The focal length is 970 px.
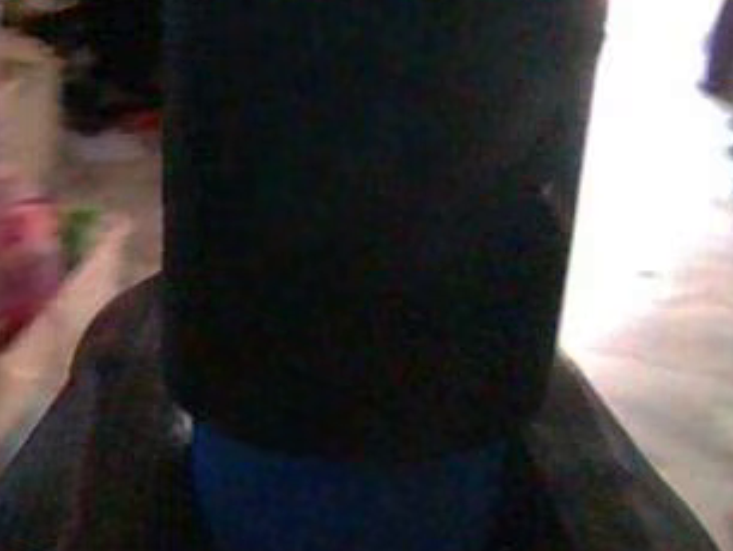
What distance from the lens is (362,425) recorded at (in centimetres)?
5.8

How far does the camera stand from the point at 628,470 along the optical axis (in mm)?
69

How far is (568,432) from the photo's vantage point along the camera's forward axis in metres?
0.068

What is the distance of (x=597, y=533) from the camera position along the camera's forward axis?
0.209 feet

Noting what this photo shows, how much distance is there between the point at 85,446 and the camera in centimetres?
6.1

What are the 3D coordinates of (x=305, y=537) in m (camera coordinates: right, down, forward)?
(-0.004, 0.016, 0.060)

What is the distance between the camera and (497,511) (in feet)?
0.217

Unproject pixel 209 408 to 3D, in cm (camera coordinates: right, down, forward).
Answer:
(-1.0, 0.8, 6.0)

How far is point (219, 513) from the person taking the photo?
6.2 centimetres

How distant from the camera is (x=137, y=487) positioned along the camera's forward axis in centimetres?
6.0

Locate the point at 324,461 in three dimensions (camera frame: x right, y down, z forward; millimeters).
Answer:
(-3, 11, 58)

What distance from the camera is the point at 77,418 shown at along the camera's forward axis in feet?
0.208
